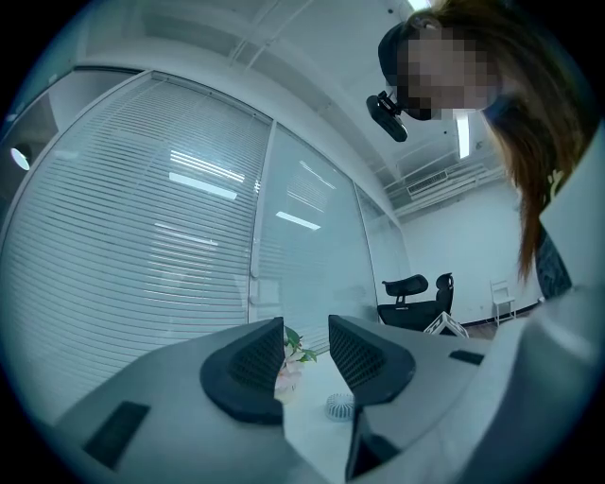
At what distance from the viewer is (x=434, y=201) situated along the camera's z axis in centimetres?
238.1

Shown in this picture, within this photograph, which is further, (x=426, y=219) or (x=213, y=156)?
(x=426, y=219)

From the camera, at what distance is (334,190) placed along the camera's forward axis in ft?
3.954

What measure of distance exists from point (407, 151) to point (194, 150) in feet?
10.491

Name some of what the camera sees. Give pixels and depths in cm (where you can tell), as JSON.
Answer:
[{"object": "fan", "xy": [338, 406]}, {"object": "office chair", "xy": [408, 315], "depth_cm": 81.4}]

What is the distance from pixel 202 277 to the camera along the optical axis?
402mm

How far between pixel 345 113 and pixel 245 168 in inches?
79.64

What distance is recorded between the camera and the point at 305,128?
1228 millimetres

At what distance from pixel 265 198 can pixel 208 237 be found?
33.2 cm

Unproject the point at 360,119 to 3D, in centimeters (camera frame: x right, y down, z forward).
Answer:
(84.7, -185.4, 163.8)

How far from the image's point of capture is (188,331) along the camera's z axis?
31.6cm

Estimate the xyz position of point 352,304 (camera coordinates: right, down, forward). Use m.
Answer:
(0.322, 0.410, 0.879)

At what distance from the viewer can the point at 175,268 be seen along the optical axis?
351 mm

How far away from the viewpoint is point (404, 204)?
2.912 meters

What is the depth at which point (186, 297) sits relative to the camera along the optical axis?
0.349 meters

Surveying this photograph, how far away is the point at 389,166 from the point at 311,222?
2.710 metres

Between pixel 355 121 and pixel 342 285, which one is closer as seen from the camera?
pixel 342 285
